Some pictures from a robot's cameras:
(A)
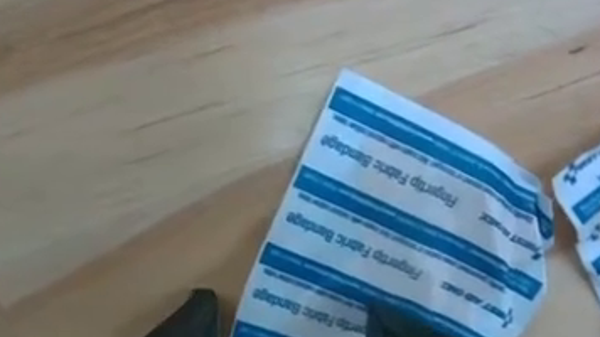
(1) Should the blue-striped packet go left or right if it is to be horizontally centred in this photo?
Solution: Left
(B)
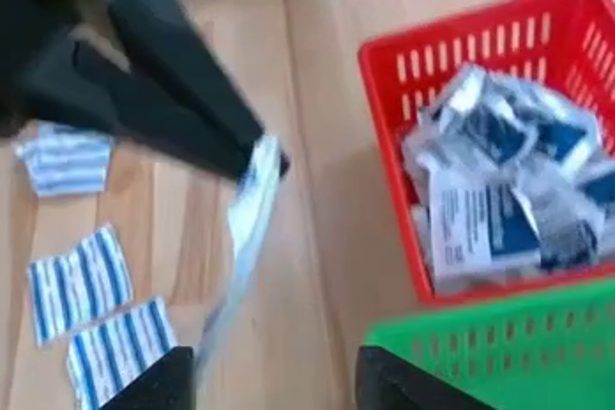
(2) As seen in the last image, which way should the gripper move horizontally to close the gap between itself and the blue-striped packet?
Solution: Left
